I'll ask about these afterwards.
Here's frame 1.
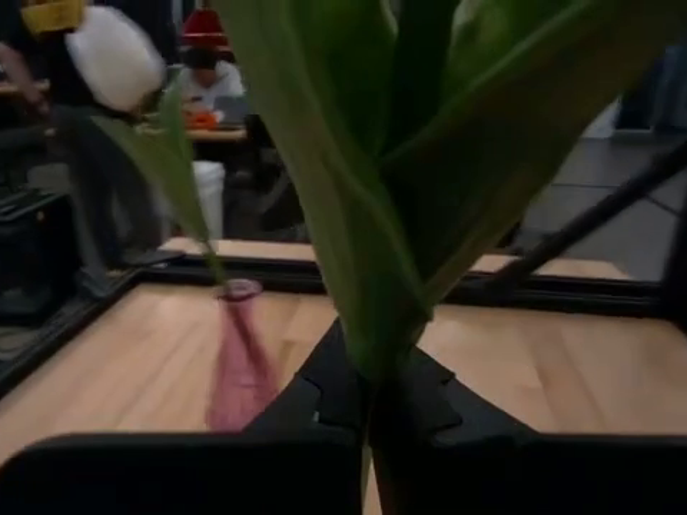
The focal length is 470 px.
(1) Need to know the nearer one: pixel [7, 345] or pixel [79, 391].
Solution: Pixel [79, 391].
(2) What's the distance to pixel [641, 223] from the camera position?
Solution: ~3.159 meters.
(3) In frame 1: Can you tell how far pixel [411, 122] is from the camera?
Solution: ~0.071 meters.
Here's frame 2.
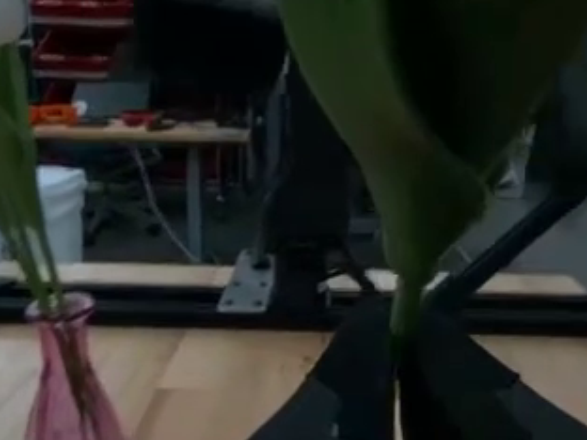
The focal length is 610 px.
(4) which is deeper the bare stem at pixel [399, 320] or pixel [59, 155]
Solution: Pixel [59, 155].
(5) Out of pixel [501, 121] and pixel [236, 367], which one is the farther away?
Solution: Pixel [236, 367].
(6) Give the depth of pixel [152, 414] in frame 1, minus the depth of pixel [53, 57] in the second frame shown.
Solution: -2.954 meters.
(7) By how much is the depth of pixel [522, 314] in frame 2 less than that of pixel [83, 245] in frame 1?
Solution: 1.794 meters.
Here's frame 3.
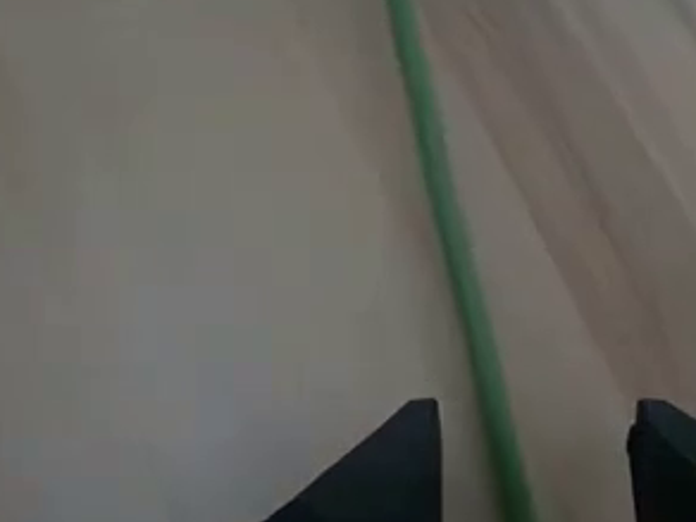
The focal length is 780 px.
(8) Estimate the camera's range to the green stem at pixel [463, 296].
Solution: ~0.124 meters.
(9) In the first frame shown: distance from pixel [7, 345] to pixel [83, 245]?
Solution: ~0.683 meters.
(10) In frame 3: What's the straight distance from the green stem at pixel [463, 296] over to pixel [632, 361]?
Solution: ~0.030 meters.
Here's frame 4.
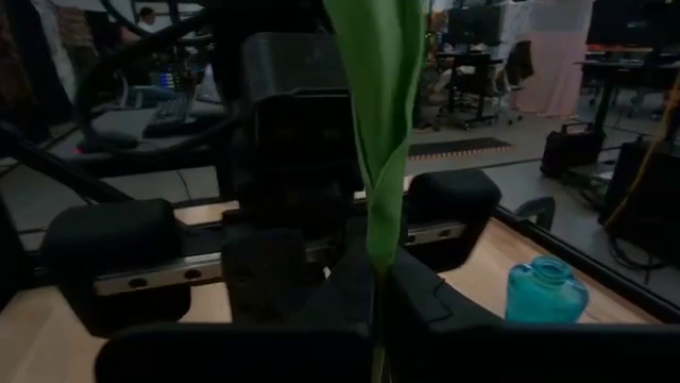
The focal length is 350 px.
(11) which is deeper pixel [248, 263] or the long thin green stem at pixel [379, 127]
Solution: Pixel [248, 263].
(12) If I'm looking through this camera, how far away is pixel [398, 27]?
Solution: ~0.074 meters.
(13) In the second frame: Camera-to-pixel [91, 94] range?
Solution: ~2.932 meters.
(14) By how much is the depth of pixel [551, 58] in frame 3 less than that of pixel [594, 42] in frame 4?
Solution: 2.341 meters.
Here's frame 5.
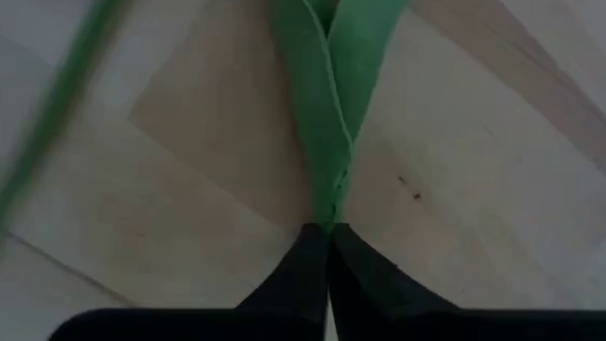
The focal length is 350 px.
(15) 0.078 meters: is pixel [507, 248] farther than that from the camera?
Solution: Yes.
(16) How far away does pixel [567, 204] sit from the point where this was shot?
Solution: ~0.114 meters.
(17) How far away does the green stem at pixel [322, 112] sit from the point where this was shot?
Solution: ~0.096 meters.
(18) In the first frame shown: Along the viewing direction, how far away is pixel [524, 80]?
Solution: ~0.063 meters.
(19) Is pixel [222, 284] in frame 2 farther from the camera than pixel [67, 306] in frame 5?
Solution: Yes.
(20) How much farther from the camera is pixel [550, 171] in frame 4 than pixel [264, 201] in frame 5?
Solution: 2.805 meters.
